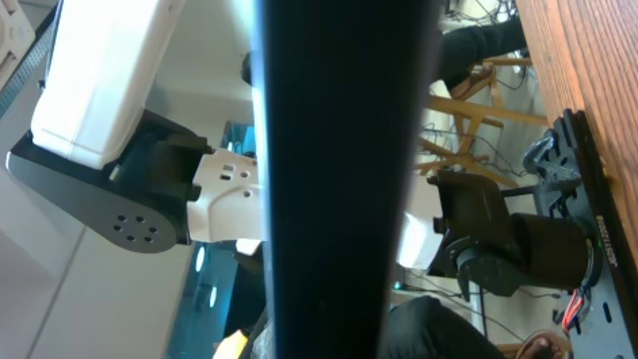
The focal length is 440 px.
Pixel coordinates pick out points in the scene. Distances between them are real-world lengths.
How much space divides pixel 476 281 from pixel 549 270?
0.204 ft

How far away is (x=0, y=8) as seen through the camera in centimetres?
209.6

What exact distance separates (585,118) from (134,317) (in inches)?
150.62

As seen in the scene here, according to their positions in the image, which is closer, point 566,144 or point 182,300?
point 566,144

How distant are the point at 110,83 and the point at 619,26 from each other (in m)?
0.436

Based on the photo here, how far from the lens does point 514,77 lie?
7.807ft

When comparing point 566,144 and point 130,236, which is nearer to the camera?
point 130,236

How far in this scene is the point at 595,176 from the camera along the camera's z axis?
0.393 meters

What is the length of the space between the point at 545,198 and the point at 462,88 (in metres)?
1.827

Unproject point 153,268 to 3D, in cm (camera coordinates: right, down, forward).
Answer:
(-137.0, 73.8, 371.5)

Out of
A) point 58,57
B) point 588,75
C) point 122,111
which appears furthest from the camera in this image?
point 588,75

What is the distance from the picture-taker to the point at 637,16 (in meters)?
0.375

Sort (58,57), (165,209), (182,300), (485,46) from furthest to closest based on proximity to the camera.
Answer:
(182,300), (485,46), (165,209), (58,57)

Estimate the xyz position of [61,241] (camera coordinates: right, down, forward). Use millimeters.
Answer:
(-2128, 512, 3688)

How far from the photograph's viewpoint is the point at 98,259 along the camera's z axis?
368.0cm

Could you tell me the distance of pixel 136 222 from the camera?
0.311 metres

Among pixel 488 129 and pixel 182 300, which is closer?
pixel 488 129

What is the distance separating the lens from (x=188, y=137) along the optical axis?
13.60 inches

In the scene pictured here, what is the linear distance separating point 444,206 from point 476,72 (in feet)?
6.444

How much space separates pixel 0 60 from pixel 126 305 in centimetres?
218.1

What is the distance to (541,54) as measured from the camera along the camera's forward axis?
0.530 meters

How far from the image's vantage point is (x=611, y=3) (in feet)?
1.349

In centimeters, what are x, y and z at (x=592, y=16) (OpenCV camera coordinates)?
(28.4, -16.8, 43.8)
